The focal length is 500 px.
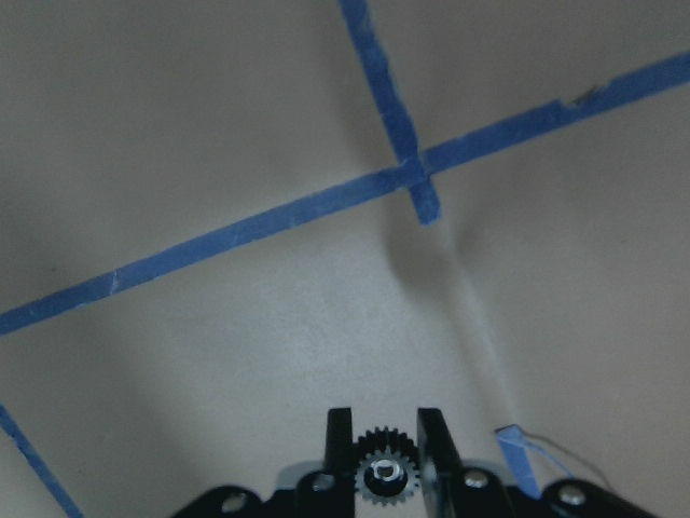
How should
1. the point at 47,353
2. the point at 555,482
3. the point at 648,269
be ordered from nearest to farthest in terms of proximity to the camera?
the point at 555,482 → the point at 648,269 → the point at 47,353

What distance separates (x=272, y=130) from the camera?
188 mm

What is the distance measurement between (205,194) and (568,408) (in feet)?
0.581

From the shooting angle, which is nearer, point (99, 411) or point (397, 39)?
point (397, 39)

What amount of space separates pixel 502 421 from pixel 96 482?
0.214 metres

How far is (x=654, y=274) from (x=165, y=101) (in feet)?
0.644

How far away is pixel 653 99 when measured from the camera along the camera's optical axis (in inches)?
6.63

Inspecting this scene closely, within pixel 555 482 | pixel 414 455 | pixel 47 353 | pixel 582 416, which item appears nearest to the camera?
pixel 555 482

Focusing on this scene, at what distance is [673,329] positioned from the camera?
7.74 inches

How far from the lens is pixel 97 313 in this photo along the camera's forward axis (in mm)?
228

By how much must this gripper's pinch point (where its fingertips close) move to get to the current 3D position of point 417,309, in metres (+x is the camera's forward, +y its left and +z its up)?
(0.047, -0.017, 0.037)

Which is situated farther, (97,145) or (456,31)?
(97,145)

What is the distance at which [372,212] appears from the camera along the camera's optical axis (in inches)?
7.66

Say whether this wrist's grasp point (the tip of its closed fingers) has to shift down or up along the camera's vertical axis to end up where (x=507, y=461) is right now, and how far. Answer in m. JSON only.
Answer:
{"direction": "down", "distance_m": 0.035}

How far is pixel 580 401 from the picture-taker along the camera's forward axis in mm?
213

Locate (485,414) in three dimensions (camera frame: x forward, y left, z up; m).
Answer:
(0.221, -0.061, -0.069)

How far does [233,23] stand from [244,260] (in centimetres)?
9.0

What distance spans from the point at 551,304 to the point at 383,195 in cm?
8.0

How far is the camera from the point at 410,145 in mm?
184

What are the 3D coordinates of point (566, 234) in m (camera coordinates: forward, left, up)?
(0.188, -0.082, 0.009)

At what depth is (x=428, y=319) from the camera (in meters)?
0.208

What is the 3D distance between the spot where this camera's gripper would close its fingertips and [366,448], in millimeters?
9

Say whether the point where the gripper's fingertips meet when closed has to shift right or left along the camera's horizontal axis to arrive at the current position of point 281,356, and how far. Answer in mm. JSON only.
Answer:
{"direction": "left", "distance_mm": 41}

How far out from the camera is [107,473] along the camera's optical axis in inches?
10.39

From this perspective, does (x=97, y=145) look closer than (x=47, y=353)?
Yes

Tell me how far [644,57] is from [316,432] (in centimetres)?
19.9

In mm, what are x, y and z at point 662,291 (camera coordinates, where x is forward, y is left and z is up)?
(192, -121, -13)
